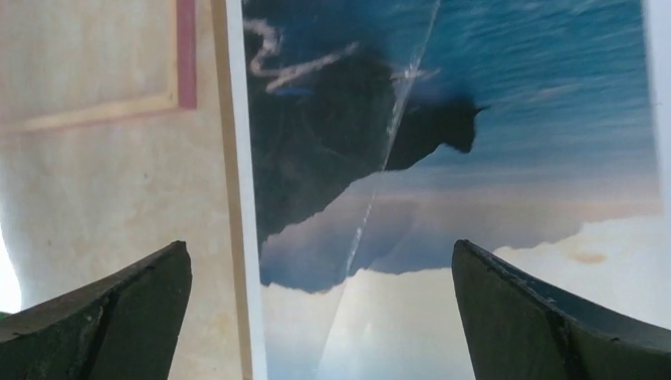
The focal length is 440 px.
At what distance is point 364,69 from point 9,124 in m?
0.532

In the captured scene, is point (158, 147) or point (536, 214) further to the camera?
point (158, 147)

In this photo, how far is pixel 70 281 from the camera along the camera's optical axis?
0.505 metres

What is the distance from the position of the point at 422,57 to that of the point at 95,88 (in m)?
0.372

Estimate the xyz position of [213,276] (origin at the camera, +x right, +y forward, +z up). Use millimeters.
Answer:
(-108, 385, -77)

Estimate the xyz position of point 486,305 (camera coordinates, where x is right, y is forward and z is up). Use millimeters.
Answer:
(41, 116, -31)

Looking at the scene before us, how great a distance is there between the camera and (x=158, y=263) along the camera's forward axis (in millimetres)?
118

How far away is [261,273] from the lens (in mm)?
350

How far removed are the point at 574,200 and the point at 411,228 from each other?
9.6 cm

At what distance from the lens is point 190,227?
1.308 feet

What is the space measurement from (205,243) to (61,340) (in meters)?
0.322

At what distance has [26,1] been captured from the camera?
1.778 ft

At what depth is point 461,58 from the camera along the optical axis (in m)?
0.266

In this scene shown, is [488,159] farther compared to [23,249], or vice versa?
[23,249]

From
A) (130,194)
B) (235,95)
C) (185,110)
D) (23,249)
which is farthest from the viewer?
(23,249)

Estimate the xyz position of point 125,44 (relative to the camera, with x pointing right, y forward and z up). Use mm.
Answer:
(-216, 440, 149)

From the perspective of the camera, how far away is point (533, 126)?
0.246m

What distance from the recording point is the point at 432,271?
27.9cm

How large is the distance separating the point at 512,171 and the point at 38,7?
23.02 inches

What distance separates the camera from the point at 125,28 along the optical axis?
1.447 feet

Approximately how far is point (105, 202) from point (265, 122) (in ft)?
0.780

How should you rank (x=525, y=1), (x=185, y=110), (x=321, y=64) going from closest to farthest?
(x=525, y=1)
(x=321, y=64)
(x=185, y=110)

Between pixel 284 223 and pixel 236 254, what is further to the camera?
pixel 236 254
